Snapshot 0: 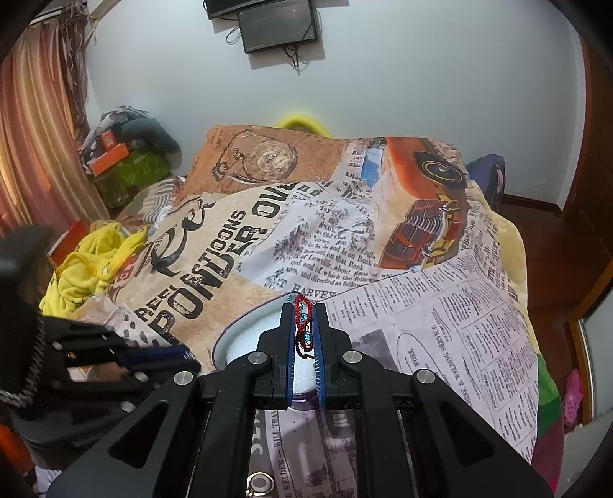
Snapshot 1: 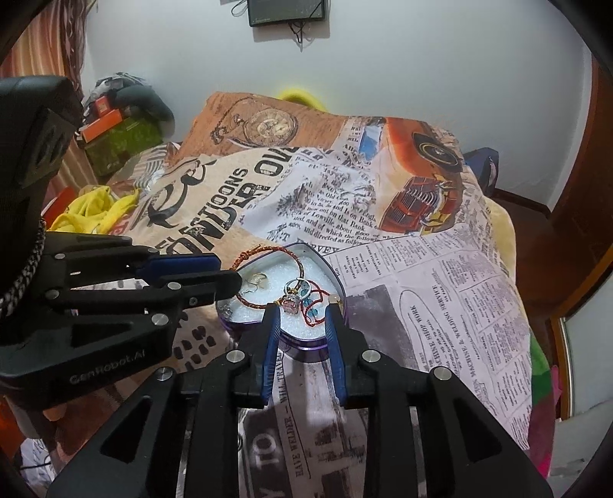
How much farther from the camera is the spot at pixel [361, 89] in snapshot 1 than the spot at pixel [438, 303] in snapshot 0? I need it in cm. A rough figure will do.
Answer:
83 centimeters
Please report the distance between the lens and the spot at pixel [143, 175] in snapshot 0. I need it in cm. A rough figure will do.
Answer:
About 131 centimeters
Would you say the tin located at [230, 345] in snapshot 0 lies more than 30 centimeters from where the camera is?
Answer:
No
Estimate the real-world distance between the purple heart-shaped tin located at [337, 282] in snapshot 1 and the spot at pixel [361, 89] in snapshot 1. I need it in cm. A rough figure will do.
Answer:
About 129 centimeters
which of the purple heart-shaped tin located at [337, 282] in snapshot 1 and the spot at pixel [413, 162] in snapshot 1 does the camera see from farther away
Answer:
The spot at pixel [413, 162] in snapshot 1
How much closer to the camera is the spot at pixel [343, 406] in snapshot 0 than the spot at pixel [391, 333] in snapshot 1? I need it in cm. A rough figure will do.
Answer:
11 centimeters
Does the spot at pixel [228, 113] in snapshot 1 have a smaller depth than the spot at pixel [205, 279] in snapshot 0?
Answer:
No
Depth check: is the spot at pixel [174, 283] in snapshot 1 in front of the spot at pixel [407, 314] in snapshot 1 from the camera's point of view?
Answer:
Yes
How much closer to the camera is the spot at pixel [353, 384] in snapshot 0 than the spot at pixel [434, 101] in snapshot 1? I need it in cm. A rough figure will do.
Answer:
89 centimeters
